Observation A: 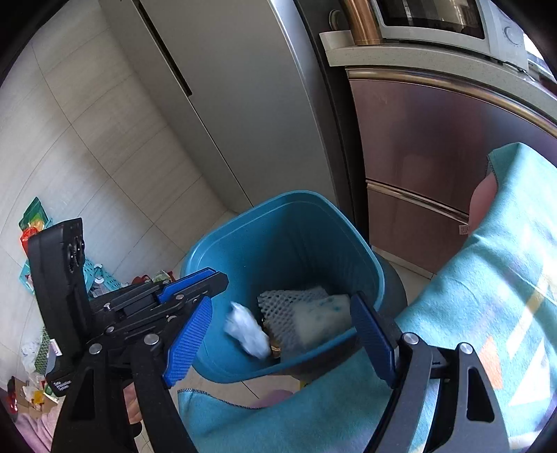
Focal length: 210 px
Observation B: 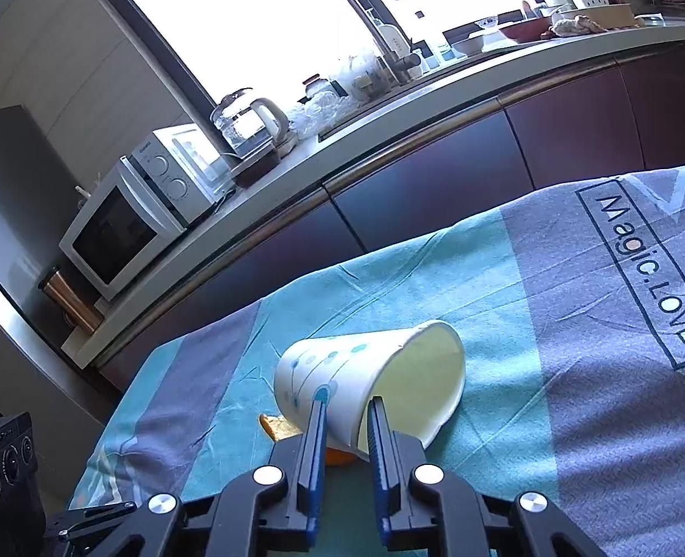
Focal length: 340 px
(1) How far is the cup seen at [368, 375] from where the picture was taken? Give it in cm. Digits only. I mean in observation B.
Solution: 11.7
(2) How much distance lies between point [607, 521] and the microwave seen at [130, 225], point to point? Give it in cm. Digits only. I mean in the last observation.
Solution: 92.4
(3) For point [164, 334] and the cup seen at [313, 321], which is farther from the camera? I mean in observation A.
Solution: cup seen at [313, 321]
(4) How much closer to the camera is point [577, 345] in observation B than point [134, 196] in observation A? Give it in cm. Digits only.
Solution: 82.4
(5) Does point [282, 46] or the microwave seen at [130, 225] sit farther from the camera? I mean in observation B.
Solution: point [282, 46]
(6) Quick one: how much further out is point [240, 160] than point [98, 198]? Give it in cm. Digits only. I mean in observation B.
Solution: 31.6
